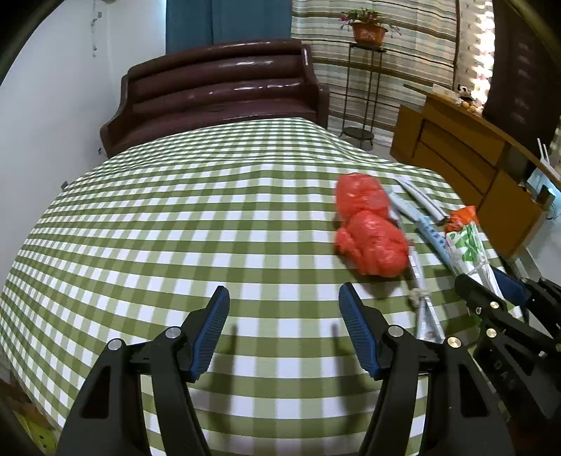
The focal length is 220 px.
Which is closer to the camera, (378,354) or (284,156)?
(378,354)

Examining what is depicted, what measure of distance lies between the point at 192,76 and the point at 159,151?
1.746 metres

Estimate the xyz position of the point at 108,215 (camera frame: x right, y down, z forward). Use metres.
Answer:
(-0.239, -0.028, 0.222)

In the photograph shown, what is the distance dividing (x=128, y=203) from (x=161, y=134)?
1425mm

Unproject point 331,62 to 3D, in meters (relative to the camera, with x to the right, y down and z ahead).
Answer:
(0.468, -1.679, 1.537)

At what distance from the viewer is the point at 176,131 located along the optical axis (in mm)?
1289

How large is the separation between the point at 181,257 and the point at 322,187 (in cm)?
17.3

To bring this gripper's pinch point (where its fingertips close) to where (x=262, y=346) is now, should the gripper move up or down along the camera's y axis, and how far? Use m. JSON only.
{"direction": "down", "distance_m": 0.039}

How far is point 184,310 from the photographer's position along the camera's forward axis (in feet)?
0.480

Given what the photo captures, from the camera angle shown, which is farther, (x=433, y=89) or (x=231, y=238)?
(x=433, y=89)

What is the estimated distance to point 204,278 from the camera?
0.545ft

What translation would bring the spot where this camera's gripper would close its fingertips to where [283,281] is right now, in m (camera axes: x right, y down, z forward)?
(0.000, 0.001, 0.034)

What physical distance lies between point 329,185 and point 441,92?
5.358 feet

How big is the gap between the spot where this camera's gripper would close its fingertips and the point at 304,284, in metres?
0.037

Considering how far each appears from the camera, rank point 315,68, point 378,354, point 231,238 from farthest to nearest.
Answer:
point 315,68, point 231,238, point 378,354

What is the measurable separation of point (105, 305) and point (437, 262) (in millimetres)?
320

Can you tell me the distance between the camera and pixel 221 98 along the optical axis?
1.563 metres

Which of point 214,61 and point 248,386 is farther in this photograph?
point 214,61

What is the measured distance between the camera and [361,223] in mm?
155

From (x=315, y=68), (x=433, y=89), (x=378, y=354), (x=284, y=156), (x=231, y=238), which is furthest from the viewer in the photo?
(x=315, y=68)

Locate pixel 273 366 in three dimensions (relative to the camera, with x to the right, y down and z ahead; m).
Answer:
(-0.006, 0.084, 0.121)

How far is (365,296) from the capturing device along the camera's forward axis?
0.154 m

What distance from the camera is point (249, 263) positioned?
177 mm

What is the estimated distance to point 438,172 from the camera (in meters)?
1.132

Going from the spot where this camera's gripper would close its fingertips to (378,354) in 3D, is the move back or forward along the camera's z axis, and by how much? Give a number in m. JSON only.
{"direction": "back", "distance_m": 0.066}

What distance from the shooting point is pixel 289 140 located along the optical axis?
1.282 feet

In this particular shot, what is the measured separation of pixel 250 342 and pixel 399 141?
6.111 feet
